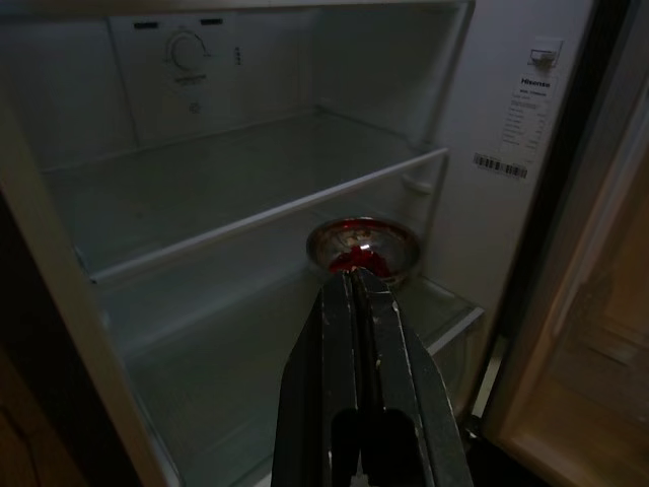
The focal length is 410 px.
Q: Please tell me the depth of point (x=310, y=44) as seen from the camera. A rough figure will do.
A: 25 in
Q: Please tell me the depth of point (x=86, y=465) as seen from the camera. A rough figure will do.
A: 9 in
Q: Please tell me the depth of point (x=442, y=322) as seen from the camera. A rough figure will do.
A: 23 in
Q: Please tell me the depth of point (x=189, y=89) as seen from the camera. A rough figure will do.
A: 22 in
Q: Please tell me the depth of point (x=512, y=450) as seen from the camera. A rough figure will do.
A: 24 in
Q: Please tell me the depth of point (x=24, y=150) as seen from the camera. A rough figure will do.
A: 6 in
